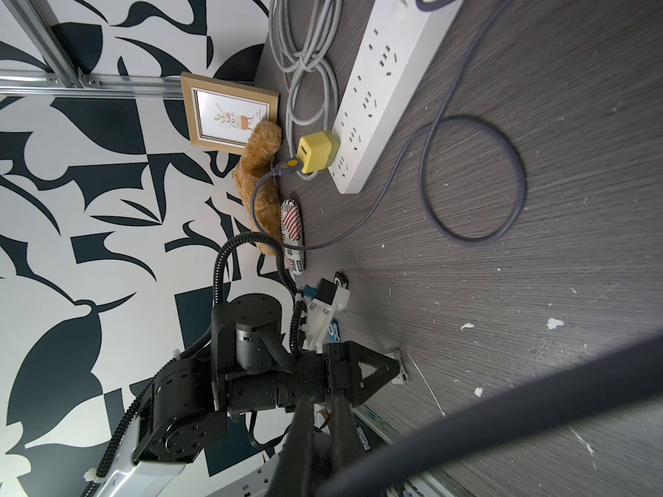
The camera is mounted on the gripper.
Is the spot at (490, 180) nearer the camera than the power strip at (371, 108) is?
yes
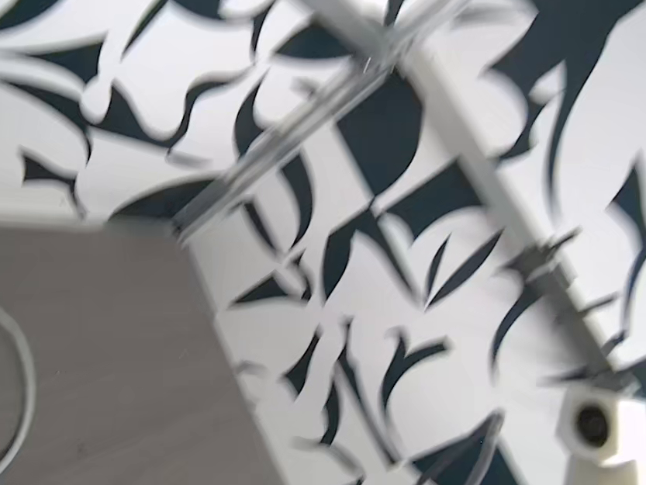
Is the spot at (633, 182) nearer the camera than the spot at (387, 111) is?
yes
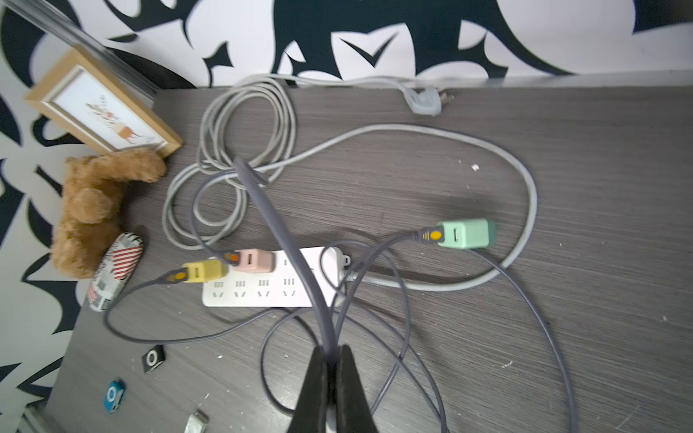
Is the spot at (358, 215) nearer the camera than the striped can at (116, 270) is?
yes
